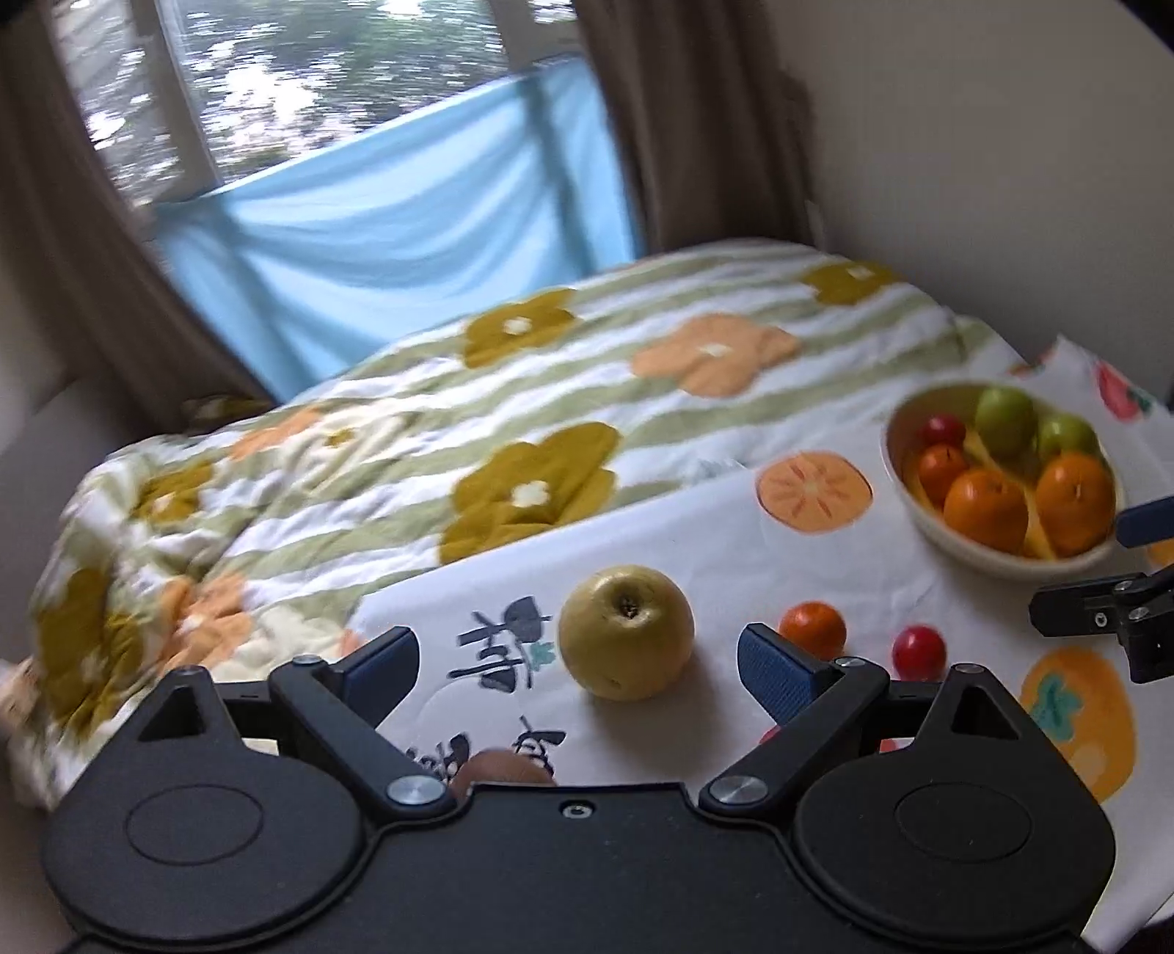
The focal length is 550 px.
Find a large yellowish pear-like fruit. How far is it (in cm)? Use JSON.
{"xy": [625, 624], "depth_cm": 26.1}
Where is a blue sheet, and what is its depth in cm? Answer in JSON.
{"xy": [486, 197], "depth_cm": 134.1}
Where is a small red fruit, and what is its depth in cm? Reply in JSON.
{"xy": [919, 647], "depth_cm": 23.5}
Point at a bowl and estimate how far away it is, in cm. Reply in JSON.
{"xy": [947, 398], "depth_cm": 35.8}
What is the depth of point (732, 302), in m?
1.002
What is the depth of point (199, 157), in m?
1.007
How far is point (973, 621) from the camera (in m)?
0.254
